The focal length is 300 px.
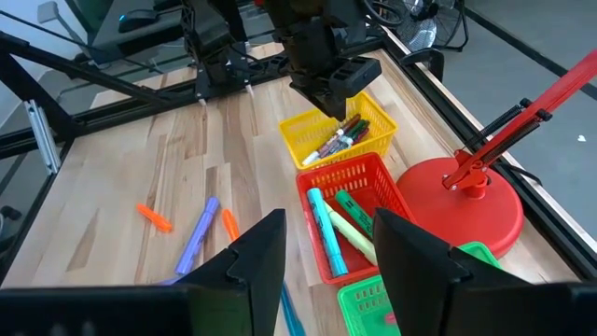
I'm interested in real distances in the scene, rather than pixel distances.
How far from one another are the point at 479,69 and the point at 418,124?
5.876 feet

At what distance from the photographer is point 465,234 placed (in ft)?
1.096

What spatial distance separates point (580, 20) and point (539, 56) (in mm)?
570

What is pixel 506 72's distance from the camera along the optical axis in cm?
185.9

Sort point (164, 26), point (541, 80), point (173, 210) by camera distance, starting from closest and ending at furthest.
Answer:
point (173, 210), point (164, 26), point (541, 80)

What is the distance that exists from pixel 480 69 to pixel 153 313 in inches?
90.43

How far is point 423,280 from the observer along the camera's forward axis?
0.069 m

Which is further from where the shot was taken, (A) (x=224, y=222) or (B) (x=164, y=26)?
(B) (x=164, y=26)

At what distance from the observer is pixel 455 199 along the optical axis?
0.365 m

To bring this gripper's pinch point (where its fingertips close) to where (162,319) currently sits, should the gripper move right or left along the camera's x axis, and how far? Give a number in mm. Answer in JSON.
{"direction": "left", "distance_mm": 27}

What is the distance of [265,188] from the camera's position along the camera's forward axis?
47.1 centimetres

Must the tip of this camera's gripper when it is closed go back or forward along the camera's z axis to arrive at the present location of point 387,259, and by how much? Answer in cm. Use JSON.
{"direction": "back", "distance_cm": 2.0}

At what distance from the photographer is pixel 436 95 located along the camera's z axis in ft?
1.715

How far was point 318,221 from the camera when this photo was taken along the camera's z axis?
0.380m

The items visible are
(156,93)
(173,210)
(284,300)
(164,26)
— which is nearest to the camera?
(284,300)

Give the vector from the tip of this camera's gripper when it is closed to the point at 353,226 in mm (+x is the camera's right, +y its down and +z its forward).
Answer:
(50, 56, 270)

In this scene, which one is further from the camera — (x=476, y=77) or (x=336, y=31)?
(x=476, y=77)

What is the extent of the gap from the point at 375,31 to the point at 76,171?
704 mm

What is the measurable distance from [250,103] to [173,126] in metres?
0.171

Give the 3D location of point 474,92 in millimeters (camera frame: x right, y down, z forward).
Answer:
(1010, -443, 1786)

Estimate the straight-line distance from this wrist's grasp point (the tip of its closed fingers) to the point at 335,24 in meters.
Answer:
0.238

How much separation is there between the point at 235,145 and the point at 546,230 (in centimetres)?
46.9

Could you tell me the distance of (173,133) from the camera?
24.25 inches

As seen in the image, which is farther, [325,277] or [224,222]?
[224,222]

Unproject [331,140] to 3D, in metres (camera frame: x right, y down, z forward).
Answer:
(0.042, -0.042, 0.481)

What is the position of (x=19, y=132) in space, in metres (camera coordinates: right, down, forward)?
(-0.666, -0.081, 0.693)

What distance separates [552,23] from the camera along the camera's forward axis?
2098mm
